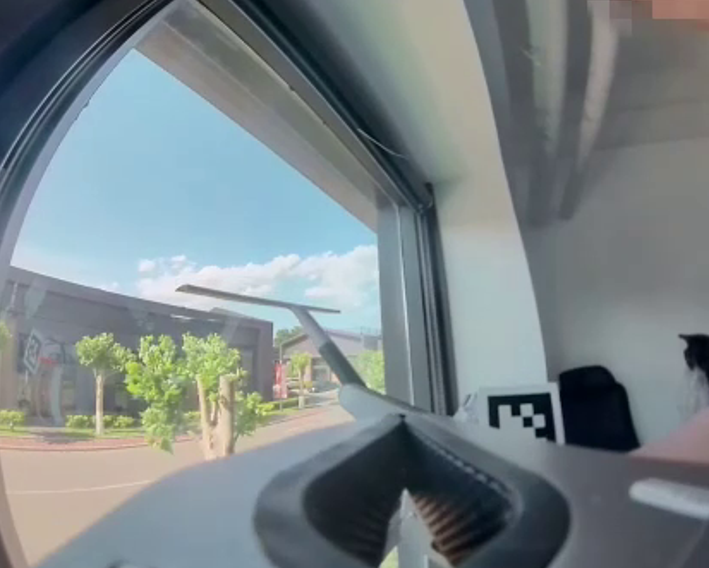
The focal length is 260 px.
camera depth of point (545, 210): 121.3 cm
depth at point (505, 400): 16.0 cm
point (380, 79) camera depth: 48.1 cm
